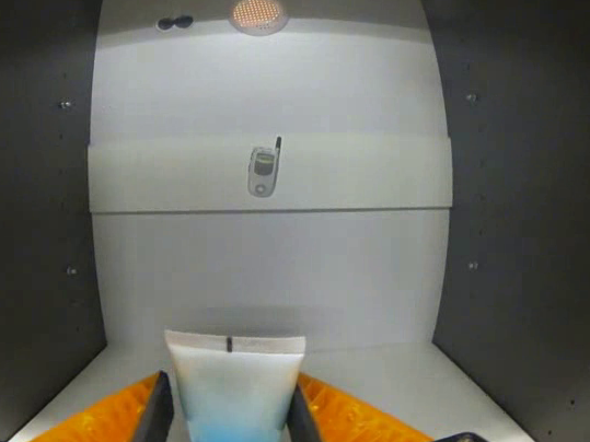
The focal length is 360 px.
Relative to the camera, is the white cabinet floor located at 400,386 farther off than the soft tube located at 235,441? (Y/N) Answer: Y
How much farther from the camera is the round lamp located at 258,14 than pixel 203,376? Answer: Roughly 18.4 centimetres.
Camera distance of pixel 374,100? Answer: 30.8 centimetres or so.
Give the depth of the open cabinet located at 268,277 relative to the camera. Answer: It's 31.0 centimetres away.
Please report the distance between the lens and pixel 205,176. Answer: Looks like 29.9 centimetres.
